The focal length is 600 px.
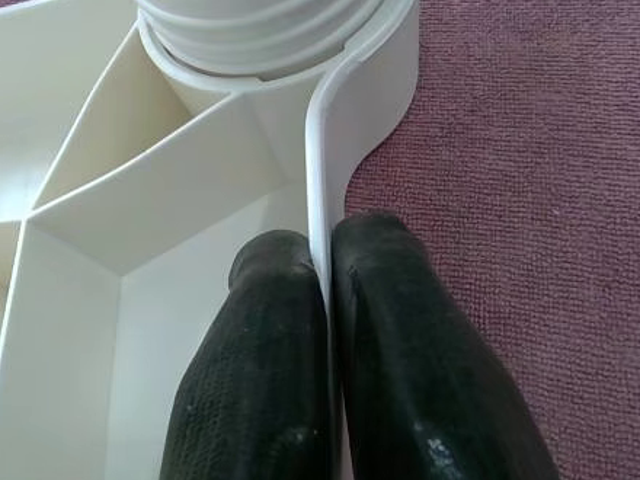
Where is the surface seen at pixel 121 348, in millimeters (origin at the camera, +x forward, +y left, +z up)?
(148, 50, -27)

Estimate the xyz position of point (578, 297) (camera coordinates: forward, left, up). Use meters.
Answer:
(0.124, -0.052, -0.011)

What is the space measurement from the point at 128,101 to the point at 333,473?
0.372ft

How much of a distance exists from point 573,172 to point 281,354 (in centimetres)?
9.6

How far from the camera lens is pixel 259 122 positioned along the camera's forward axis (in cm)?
12.7

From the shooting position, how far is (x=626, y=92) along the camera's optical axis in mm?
138

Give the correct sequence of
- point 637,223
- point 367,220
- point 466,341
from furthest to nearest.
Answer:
point 637,223
point 367,220
point 466,341

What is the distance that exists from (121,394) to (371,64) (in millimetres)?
96

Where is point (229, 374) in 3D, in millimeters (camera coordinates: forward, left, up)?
(63, 10, -14)

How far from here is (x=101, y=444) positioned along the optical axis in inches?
5.38

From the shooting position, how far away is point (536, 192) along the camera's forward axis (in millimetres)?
134

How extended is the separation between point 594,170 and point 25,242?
0.423 ft

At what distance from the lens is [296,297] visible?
0.071 meters

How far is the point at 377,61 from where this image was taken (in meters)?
0.123

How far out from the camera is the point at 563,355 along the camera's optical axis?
0.121 metres

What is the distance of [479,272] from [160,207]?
2.95 inches

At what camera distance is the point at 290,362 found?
6.3 cm

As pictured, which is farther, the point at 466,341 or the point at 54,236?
the point at 54,236

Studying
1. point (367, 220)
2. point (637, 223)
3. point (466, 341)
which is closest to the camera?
point (466, 341)

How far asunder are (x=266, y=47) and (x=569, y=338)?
0.082m

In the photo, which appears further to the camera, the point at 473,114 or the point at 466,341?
the point at 473,114

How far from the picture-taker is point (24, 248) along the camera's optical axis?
13.2cm

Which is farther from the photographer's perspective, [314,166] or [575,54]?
[575,54]
